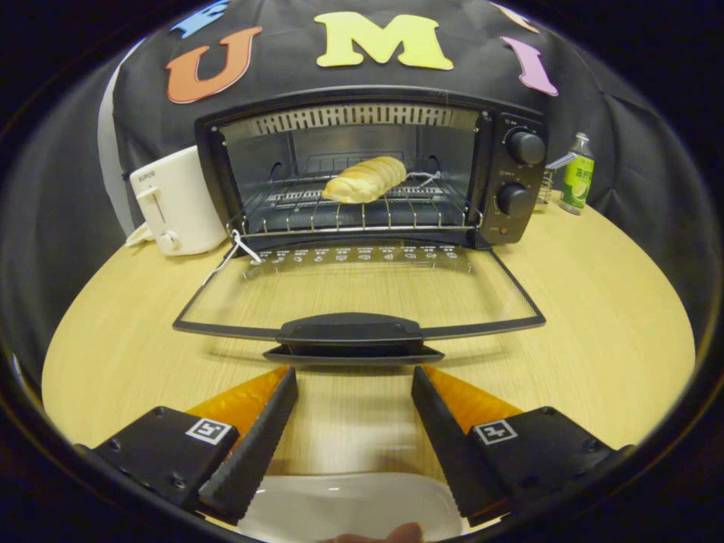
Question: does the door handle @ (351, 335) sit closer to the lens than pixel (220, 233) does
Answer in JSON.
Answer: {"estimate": true}

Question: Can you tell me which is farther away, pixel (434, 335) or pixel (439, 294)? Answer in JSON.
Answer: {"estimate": "pixel (439, 294)"}

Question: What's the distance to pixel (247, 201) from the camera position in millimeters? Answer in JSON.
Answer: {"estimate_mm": 242}

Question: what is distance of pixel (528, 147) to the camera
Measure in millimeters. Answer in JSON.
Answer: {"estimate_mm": 147}

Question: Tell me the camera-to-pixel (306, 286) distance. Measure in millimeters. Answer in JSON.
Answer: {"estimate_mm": 219}

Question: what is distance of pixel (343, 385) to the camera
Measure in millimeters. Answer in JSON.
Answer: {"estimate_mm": 139}

